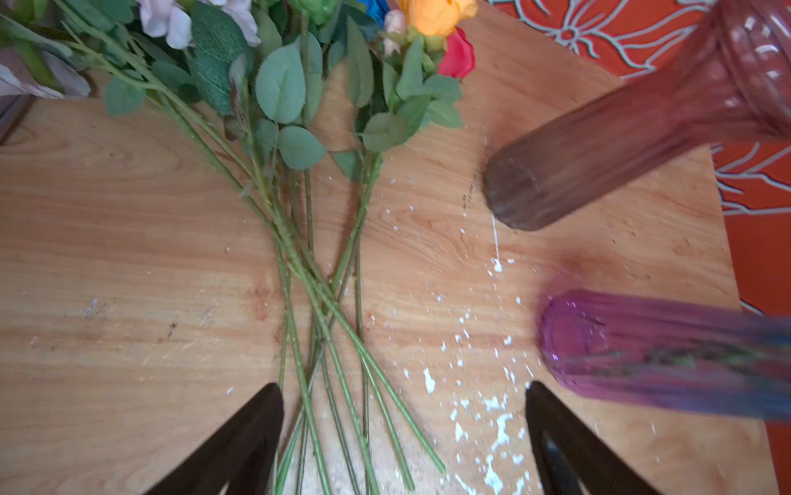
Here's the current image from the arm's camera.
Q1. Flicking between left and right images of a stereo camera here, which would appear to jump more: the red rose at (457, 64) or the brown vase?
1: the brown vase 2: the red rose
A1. 1

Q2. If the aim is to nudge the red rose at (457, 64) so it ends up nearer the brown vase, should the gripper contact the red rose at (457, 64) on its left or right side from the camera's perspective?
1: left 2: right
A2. 1

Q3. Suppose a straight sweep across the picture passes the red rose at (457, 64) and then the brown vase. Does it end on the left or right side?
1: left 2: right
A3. 2

